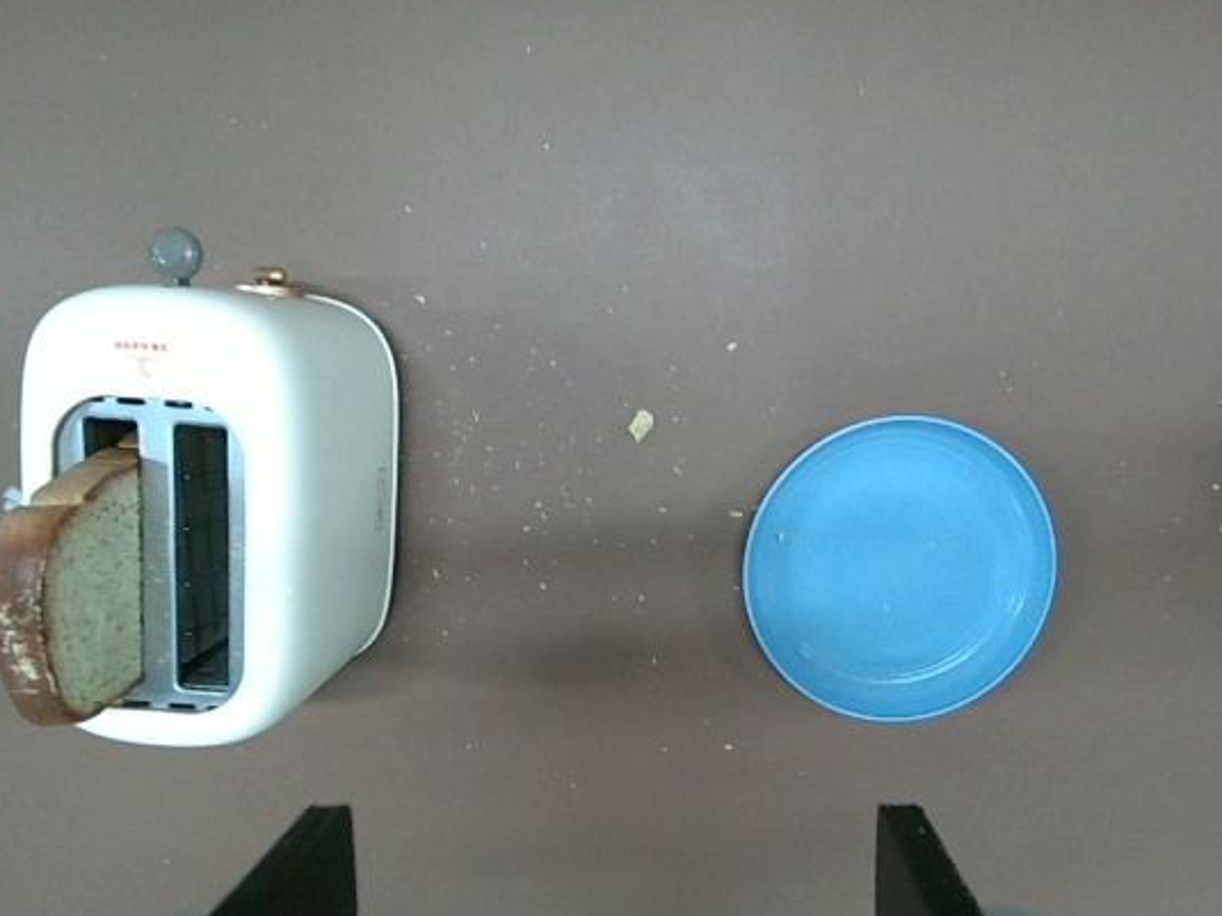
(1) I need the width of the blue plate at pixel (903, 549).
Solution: 19.8 cm
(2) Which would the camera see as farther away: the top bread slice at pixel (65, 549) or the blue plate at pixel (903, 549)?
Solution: the blue plate
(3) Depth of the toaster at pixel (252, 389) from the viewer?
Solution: 40.1 cm
